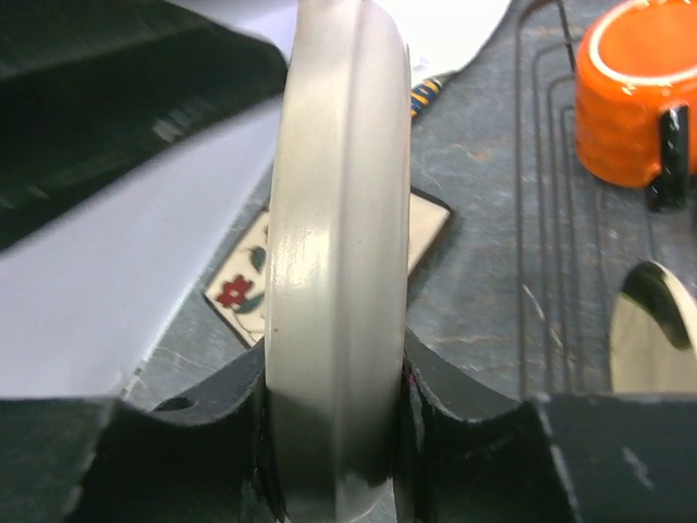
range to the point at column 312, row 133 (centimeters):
9
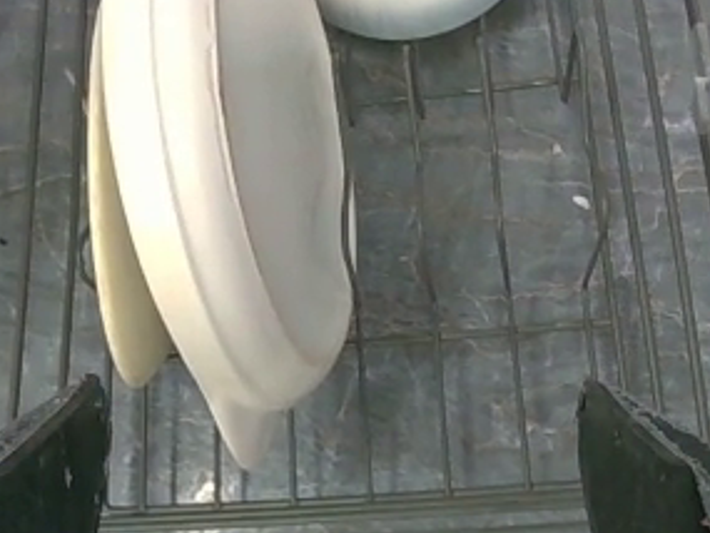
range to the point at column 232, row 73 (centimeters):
28
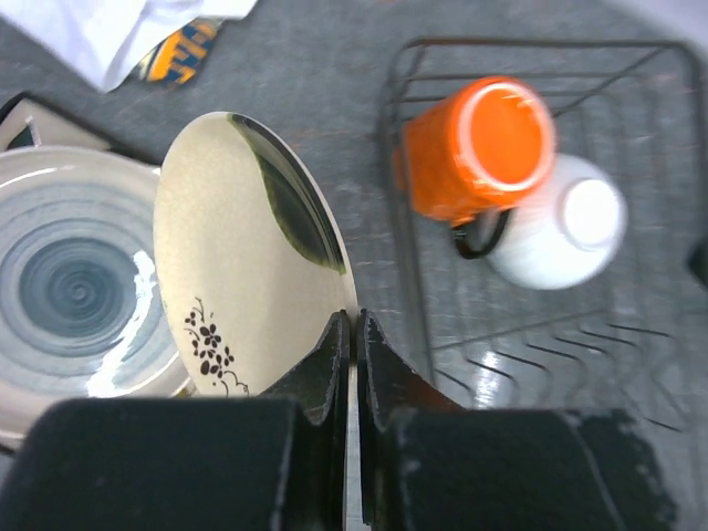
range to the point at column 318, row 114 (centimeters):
36
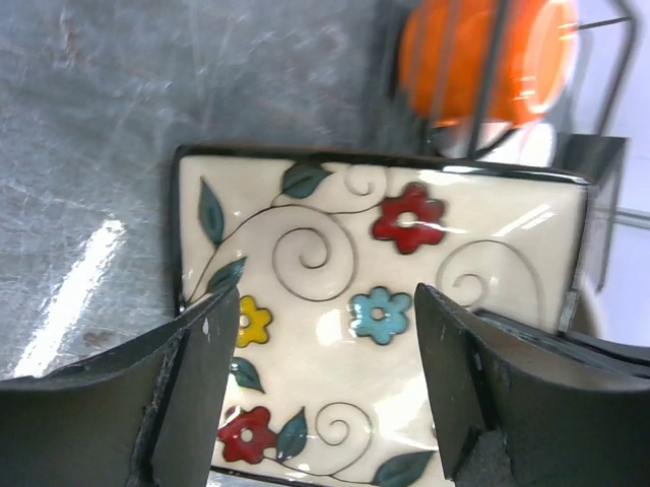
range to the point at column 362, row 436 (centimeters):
24
